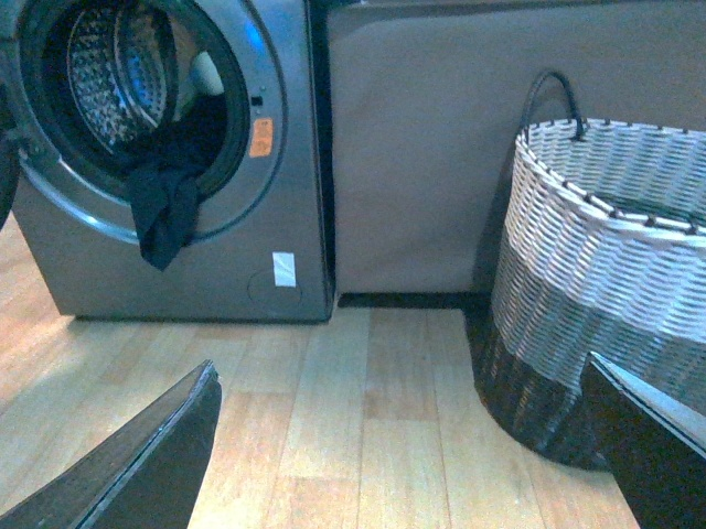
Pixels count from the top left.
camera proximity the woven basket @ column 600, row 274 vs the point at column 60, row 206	the woven basket @ column 600, row 274
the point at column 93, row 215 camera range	816 mm
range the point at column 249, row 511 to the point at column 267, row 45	688 mm
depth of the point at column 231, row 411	767 mm
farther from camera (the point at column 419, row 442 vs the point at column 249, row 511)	the point at column 419, row 442
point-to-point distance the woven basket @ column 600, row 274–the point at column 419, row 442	389 mm
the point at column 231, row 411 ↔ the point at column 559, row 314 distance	556 mm
